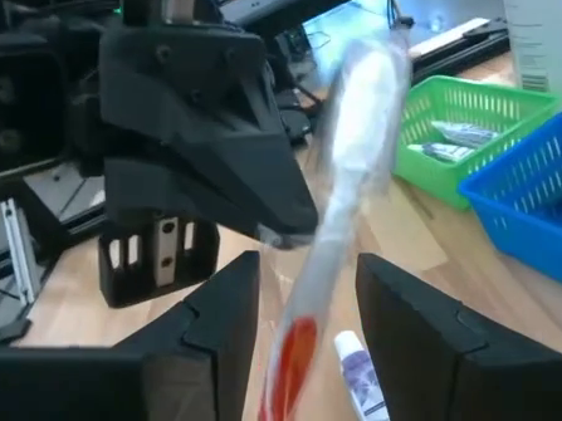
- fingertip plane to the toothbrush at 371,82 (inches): 0.7
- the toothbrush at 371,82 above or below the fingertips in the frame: above
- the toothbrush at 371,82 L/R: right
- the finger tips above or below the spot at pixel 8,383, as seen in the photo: above
